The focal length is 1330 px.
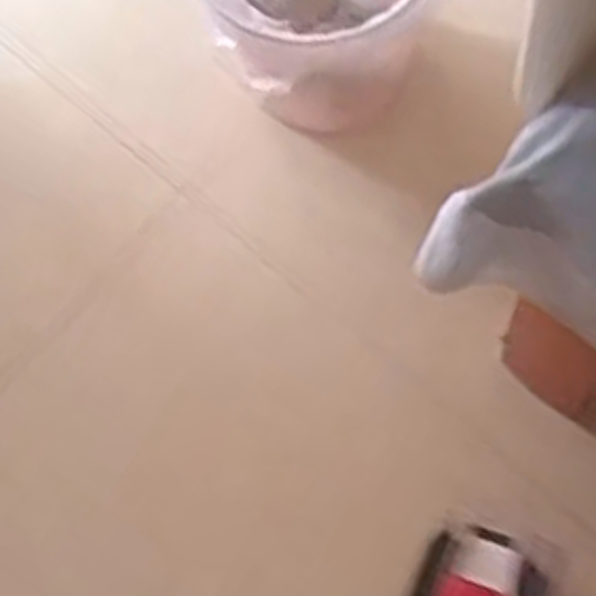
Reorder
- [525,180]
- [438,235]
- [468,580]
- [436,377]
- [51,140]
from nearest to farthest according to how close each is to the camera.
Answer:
[525,180] < [438,235] < [468,580] < [436,377] < [51,140]

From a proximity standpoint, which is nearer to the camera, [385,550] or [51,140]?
[385,550]

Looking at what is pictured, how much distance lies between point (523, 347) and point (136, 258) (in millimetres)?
421

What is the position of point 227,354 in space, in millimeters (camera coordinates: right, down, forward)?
(-75, 59, 1411)

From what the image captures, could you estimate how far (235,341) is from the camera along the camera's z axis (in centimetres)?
141.1

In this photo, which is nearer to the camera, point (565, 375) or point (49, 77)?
point (565, 375)

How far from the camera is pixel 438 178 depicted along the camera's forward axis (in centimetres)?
147.0

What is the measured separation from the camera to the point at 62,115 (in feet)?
5.070

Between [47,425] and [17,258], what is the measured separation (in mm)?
223

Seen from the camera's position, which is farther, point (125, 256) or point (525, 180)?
point (125, 256)

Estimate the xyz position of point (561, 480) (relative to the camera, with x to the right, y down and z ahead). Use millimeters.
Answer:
(274, 190, 1377)

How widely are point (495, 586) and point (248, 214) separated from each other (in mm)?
490

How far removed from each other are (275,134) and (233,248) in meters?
0.146

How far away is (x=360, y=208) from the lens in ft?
4.840

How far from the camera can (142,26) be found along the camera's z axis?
1.523 metres

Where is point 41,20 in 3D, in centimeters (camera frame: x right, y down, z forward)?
(-30.1, -32.6, 155.6)

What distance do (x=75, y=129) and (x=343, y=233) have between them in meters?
0.341

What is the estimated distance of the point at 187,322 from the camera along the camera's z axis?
55.58 inches

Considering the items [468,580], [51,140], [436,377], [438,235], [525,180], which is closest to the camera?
[525,180]

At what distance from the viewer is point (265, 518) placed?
1.409 meters

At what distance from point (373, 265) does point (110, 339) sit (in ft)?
0.955

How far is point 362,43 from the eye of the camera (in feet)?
4.287

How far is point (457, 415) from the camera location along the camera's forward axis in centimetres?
139.4
